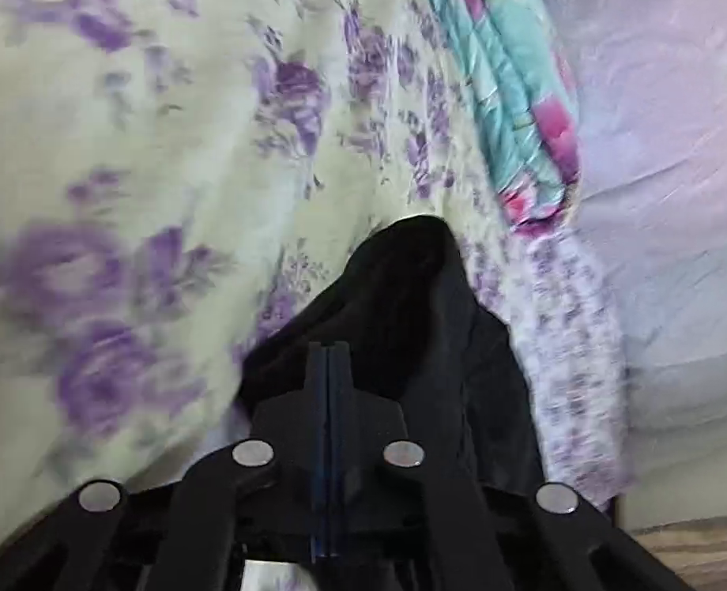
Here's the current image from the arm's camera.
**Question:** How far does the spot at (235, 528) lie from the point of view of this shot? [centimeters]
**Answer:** The camera is 6.4 cm from the spot at (235, 528).

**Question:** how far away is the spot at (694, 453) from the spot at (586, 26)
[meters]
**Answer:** Close to 1.243 m.

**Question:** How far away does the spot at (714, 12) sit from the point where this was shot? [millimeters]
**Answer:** Close to 602 mm.

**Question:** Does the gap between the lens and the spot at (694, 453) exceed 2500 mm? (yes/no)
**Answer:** No

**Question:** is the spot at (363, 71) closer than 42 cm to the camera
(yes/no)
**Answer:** Yes

